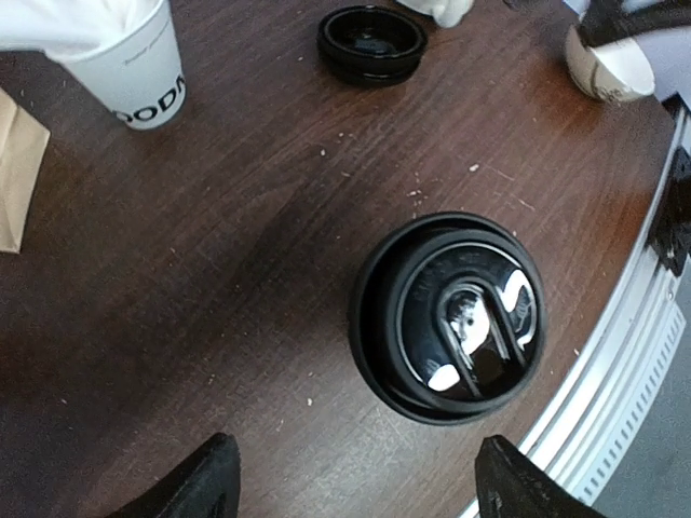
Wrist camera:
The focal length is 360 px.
From the viewpoint of this photo, the lid at column 448, row 318 is one hundred twenty-eight millimetres away.
From the viewpoint of this photo, point column 213, row 311 is two hundred thirty-five millimetres away.
From the viewpoint of this photo, point column 135, row 36 is one hundred fifty-one millimetres away.
From the viewpoint of this photo, point column 408, row 328 is one hundred twenty-five millimetres away.
